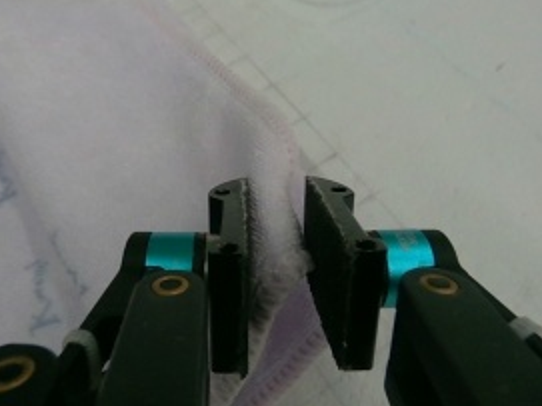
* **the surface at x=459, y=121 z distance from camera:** 15.5cm.
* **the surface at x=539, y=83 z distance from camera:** 16.1cm.
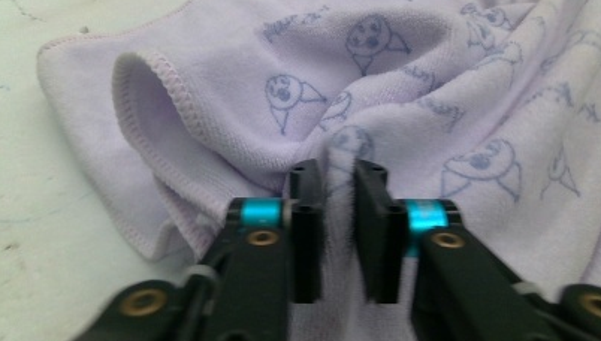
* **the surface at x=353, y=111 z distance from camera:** 12.3cm.
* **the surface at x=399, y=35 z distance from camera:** 14.9cm.
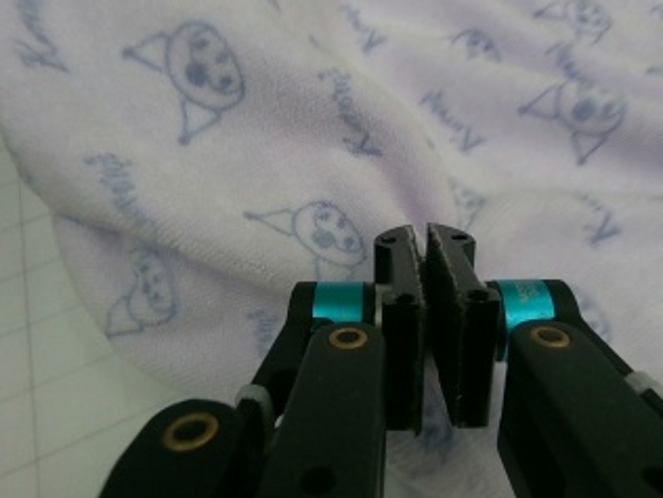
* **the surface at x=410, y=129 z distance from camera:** 14.2cm.
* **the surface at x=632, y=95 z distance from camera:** 15.0cm.
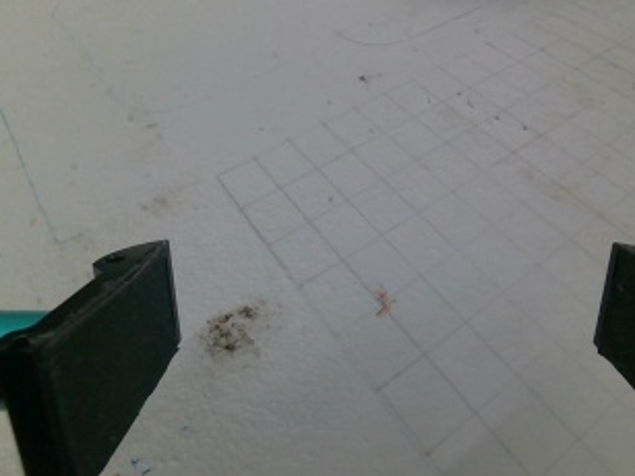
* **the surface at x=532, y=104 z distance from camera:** 22.5cm.
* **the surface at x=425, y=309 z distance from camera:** 15.8cm.
